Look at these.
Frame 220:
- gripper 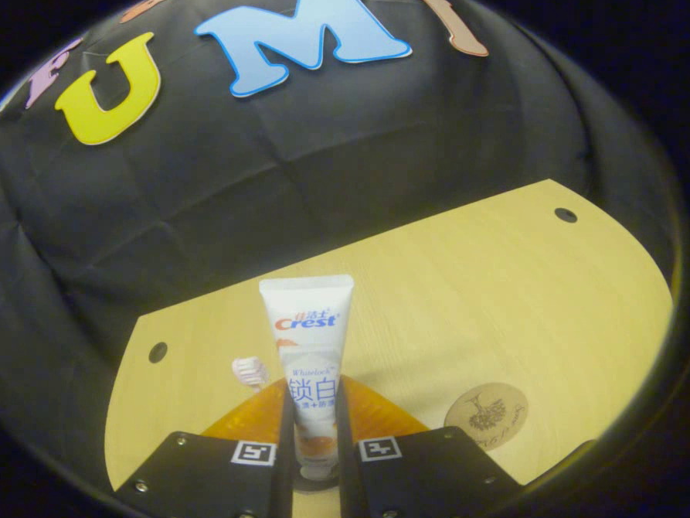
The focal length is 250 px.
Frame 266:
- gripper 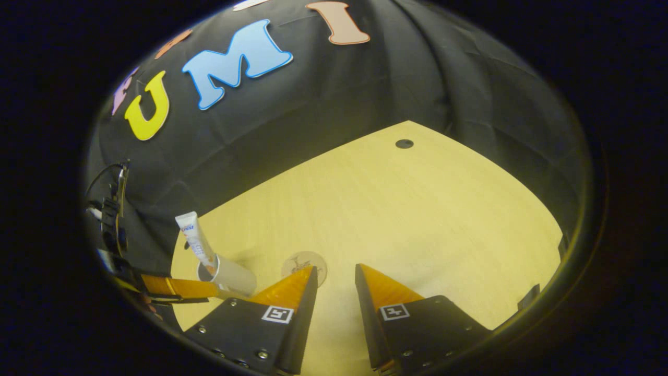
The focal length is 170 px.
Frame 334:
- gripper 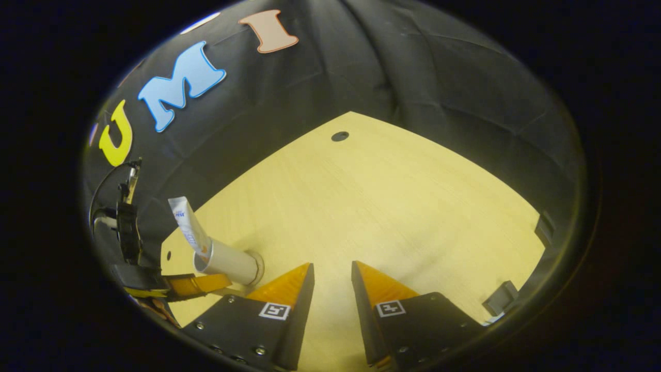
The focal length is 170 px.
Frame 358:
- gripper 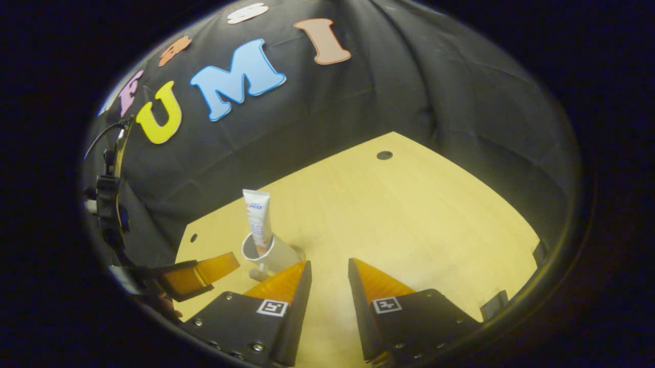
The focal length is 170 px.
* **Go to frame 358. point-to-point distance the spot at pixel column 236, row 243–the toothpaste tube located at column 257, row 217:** 30 cm
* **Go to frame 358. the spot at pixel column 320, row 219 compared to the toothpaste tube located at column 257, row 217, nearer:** the toothpaste tube located at column 257, row 217
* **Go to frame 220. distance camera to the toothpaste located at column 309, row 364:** 11 cm
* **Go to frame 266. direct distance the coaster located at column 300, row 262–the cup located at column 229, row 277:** 14 cm
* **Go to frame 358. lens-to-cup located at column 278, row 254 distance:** 26 cm
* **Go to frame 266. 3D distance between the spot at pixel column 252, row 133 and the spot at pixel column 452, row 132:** 80 cm
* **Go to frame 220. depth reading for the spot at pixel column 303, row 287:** 11 cm
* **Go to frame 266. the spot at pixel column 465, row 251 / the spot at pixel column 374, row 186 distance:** 25 cm
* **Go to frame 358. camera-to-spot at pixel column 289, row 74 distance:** 44 cm
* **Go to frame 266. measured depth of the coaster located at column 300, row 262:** 28 cm
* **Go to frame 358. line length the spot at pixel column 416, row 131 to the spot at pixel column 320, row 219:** 62 cm
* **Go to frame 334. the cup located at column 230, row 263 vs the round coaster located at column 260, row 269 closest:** the cup
